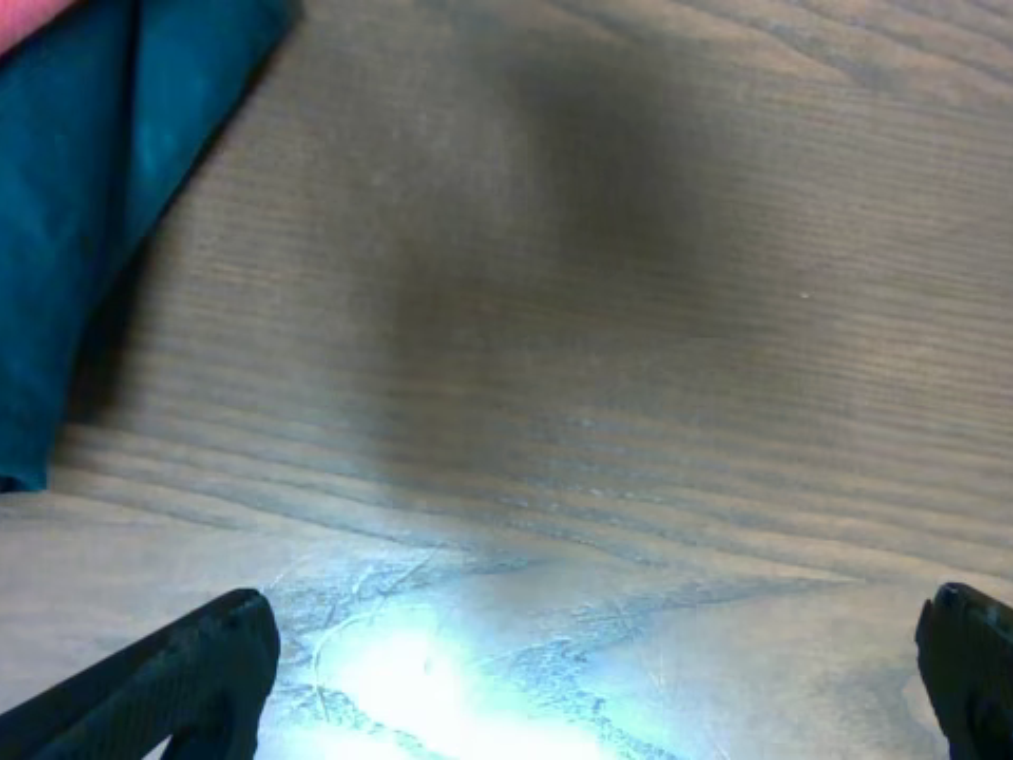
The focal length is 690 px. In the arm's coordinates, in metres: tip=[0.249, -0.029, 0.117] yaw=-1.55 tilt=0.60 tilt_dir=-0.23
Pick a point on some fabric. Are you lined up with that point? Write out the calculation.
Fabric: at (62, 144)
Going straight down, the gripper lands at: (531, 533)
Offset right in the image ≈ -0.118 m
Offset up in the image ≈ 0.096 m
Image right, in the arm's axes = (cos(yaw), sin(yaw)) = (cos(-1.55), sin(-1.55)) = (0.021, -1.000)
Image up, in the arm's axes = (-sin(yaw), cos(yaw)) = (1.000, 0.021)
Move = offset right × image right + offset up × image up = -0.118 × (0.021, -1.000) + 0.096 × (1.000, 0.021) = (0.094, 0.120) m
New position = tip + move = (0.249, -0.029) + (0.094, 0.120) = (0.343, 0.091) m
Length of the move = √(0.094² + 0.120²) = 0.152 m
Lined up (within 0.02 m)? 0.152 ≥ 0.02, so no
